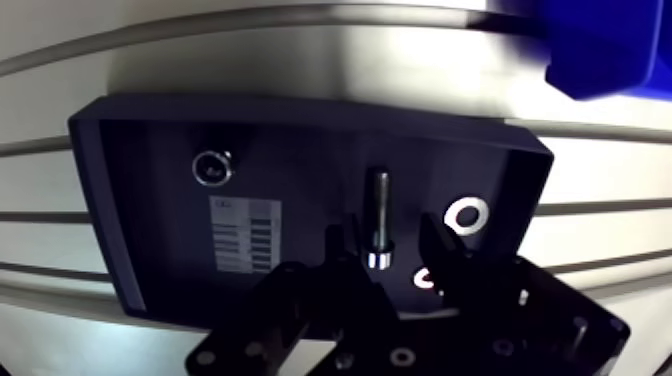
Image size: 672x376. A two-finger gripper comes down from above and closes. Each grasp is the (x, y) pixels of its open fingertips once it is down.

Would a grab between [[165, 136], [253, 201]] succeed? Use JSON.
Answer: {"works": true}

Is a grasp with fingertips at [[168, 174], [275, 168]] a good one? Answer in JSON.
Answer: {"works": true}

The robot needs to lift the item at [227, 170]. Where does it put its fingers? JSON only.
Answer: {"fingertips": [[213, 129], [221, 187]]}

